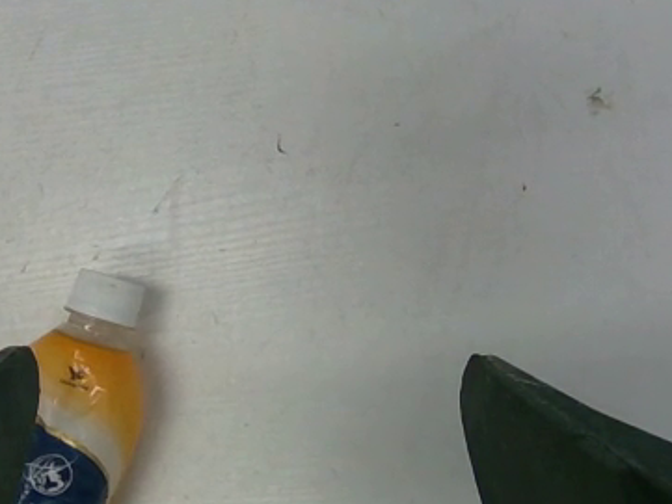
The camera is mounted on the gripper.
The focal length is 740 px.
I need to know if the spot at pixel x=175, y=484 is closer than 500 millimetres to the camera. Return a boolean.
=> true
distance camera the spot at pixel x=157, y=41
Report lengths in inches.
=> It's about 13.6 inches away.
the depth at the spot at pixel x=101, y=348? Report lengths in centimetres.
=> Somewhere near 29.7 centimetres.
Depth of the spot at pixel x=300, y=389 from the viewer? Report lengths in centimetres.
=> 33.3 centimetres or so.
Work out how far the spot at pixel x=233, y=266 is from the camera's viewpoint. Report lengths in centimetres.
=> Depth: 33.8 centimetres.
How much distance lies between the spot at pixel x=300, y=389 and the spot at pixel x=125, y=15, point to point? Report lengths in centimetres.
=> Close to 19.6 centimetres.
